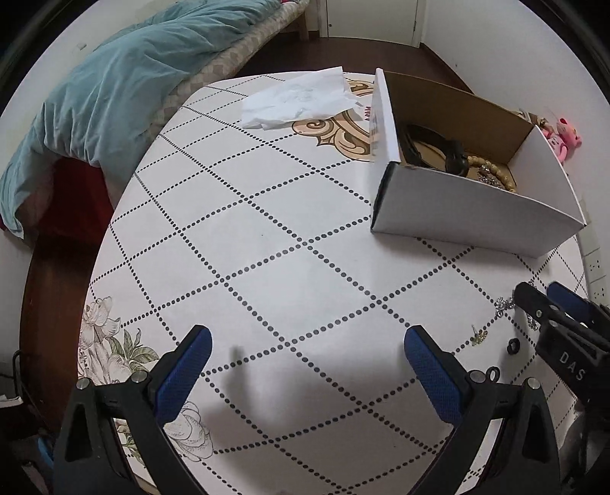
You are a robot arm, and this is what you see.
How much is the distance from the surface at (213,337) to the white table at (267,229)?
Somewhere around 3 in.
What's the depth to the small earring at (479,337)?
It's 5 in away.
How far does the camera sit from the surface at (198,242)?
The depth is 7 in.
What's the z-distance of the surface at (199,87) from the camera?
Estimated at 13 in.
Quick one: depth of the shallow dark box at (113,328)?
I can't find the shallow dark box in this picture.
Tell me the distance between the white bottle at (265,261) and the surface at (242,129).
This photo doesn't show any white bottle.
